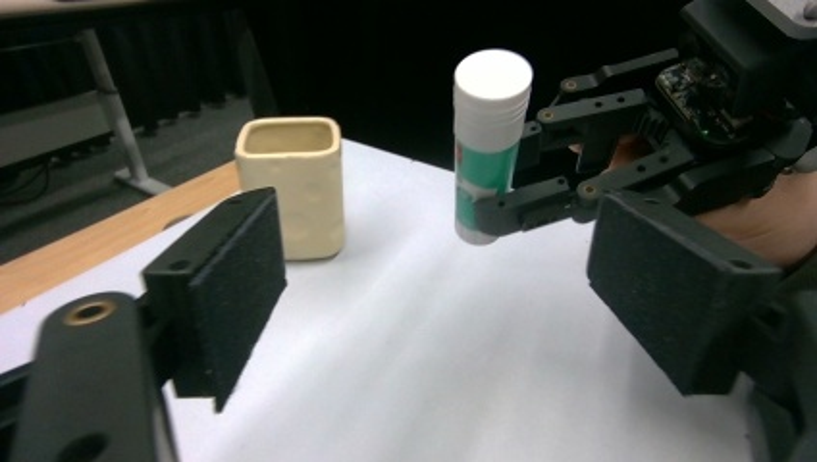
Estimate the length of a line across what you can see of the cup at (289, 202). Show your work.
True span ≈ 12.8 cm
Endpoints: (288, 117), (291, 260)
Span in pixels = √((291 − 288)² + (260 − 117)²) = 143 px
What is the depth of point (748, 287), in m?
0.064
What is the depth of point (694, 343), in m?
0.070
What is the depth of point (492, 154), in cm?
15.6
